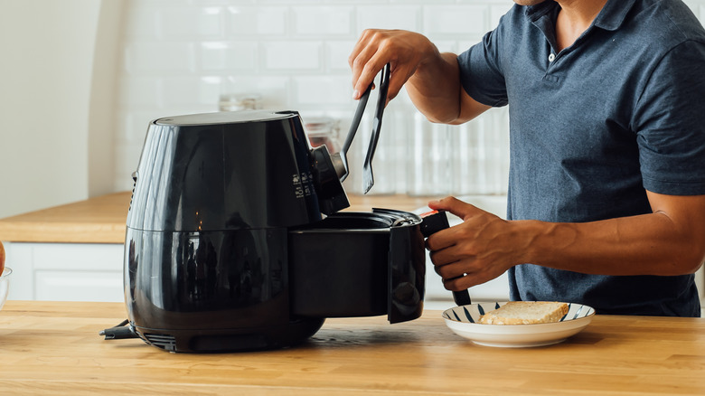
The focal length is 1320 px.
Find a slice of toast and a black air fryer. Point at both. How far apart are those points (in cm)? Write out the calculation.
Slice of toast: pixel (525, 313), depth ≈ 181.8 cm
Black air fryer: pixel (258, 237), depth ≈ 173.6 cm
Gap across the image ≈ 37.8 cm
Depth gap = 181.8 - 173.6 = 8.2 cm
Straight-line distance = sqrt(gap across the image^2 + depth gap^2) = sqrt(37.8^2 + 8.2^2) = 38.7 cm
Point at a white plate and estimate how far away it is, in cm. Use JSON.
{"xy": [515, 331], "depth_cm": 174.8}
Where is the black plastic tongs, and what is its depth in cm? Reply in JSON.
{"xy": [375, 130], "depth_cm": 180.3}
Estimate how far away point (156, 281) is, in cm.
175.1
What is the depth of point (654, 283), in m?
2.19
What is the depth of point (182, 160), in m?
1.74
